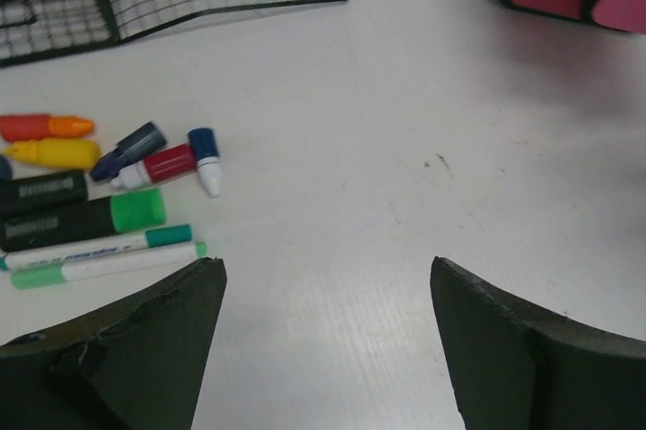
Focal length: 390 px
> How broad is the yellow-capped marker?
2.0 centimetres
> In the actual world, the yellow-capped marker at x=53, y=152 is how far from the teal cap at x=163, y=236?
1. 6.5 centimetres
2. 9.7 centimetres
2
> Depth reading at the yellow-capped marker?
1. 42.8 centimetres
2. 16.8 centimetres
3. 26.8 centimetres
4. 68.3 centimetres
3
